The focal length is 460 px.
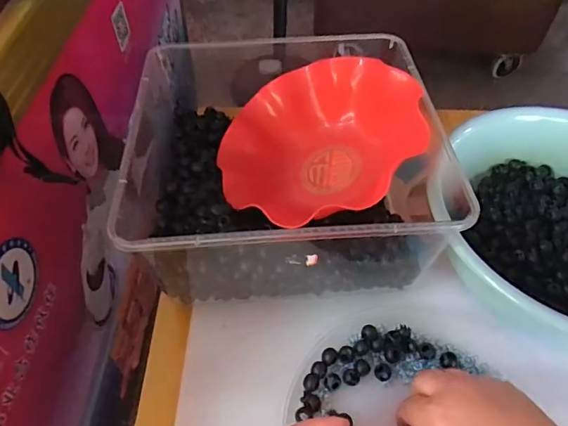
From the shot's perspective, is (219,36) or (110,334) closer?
(110,334)

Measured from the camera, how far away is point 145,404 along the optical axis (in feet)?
1.41

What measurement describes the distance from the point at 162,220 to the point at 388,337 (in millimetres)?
248

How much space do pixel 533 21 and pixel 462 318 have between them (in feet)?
4.64

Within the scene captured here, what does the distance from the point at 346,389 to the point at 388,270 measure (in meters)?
0.12

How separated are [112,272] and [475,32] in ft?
5.18

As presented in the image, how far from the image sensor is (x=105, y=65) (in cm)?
71.2

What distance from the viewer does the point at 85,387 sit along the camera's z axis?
2.135 feet

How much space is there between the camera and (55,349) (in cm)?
55.7

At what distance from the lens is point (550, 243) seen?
1.628 ft

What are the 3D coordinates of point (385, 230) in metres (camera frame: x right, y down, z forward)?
(0.080, 0.013, 0.360)

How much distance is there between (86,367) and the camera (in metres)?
0.65

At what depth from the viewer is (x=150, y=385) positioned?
0.44 metres

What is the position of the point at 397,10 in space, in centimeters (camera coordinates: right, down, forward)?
(45.0, -80.4, 182.0)

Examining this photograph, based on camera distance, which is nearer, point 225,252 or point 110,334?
point 225,252

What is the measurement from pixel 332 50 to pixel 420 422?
1.44m

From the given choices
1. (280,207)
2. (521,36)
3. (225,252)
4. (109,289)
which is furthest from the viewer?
(521,36)

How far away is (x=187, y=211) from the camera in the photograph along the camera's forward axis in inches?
18.30

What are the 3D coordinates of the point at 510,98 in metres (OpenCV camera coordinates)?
(0.871, -0.443, 1.769)

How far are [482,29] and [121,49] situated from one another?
1413 millimetres

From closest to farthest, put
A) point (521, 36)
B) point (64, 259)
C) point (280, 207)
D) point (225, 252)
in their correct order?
point (225, 252) → point (280, 207) → point (64, 259) → point (521, 36)

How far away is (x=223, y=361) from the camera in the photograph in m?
0.45

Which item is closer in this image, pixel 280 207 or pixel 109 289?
pixel 280 207
